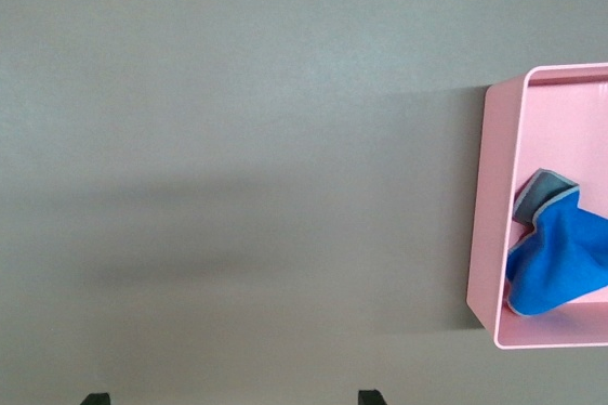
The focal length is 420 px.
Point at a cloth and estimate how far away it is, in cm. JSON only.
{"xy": [559, 260], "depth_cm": 50.4}
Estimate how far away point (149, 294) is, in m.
0.609
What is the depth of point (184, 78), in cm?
52.1
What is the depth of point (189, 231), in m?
0.579
